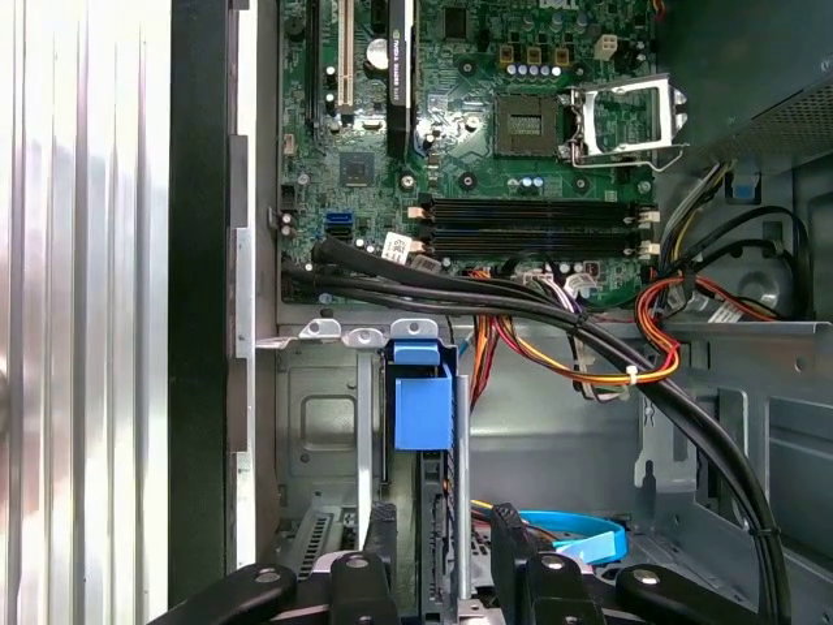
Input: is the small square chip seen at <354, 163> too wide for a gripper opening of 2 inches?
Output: No
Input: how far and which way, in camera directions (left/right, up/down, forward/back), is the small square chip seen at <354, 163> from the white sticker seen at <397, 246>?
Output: Left: 1.2 inches, up: 2.5 inches, forward: 2.7 inches
